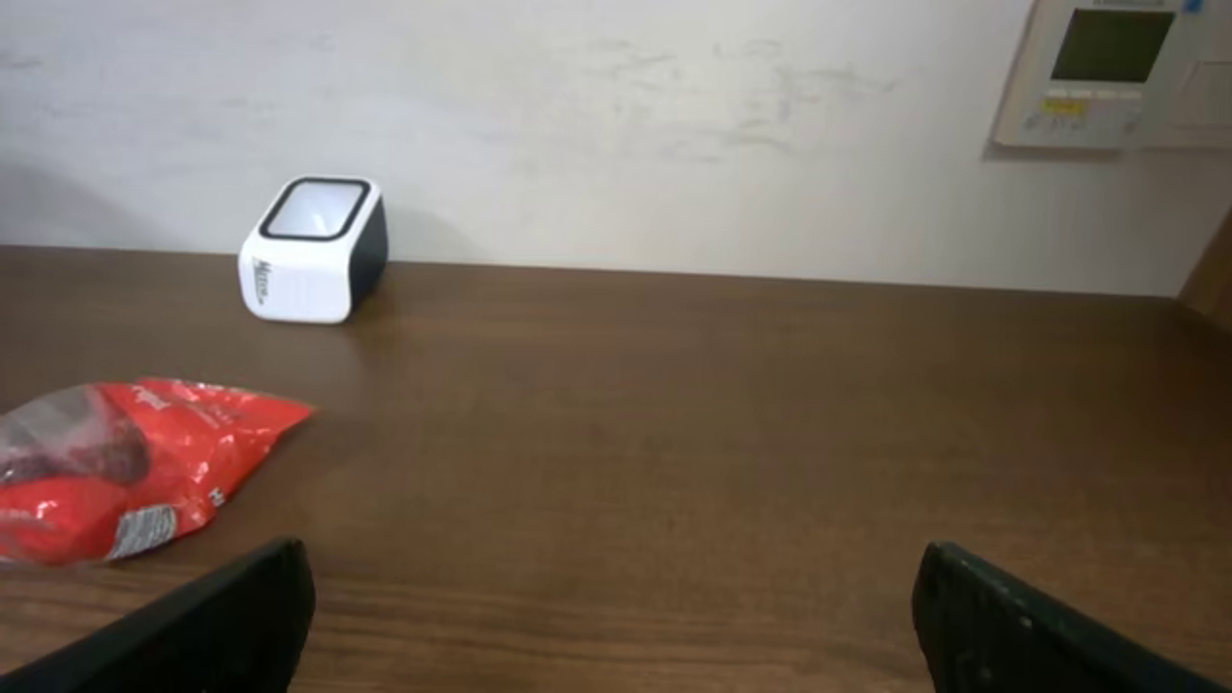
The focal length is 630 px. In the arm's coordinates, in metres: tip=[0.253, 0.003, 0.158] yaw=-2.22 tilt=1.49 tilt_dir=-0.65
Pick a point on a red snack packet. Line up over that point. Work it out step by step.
Red snack packet: at (133, 480)
Where the gripper would land: below the image
Error right in the image: about -0.228 m
Error up in the image: about 0.162 m
Image right, in the arm's axes = (cos(yaw), sin(yaw)) = (cos(-2.22), sin(-2.22)) = (-0.605, -0.797)
Image up, in the arm's axes = (-sin(yaw), cos(yaw)) = (0.797, -0.605)
Move = error right * image right + error up * image up = -0.228 * (-0.605, -0.797) + 0.162 * (0.797, -0.605) = (0.267, 0.084) m
New position = tip + move = (0.253, 0.003) + (0.267, 0.084) = (0.520, 0.087) m
Length of the move = sqrt(0.267^2 + 0.084^2) = 0.280 m
Lined up already (within 0.02 m)? 0.280 >= 0.02, so no
